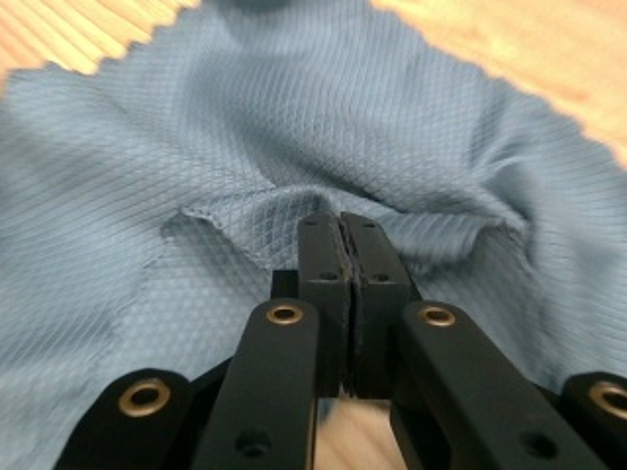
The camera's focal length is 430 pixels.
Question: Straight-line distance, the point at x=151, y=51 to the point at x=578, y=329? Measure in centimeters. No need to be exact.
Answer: 16 centimeters

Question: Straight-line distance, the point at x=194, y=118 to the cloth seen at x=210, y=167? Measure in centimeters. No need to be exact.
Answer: 3 centimeters

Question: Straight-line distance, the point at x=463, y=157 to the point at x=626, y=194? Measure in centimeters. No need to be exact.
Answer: 5 centimeters

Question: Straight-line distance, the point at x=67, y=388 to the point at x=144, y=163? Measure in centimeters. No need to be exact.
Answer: 6 centimeters

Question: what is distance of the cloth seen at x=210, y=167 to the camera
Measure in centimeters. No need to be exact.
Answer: 12 centimeters

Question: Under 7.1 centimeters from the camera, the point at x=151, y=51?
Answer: Nope

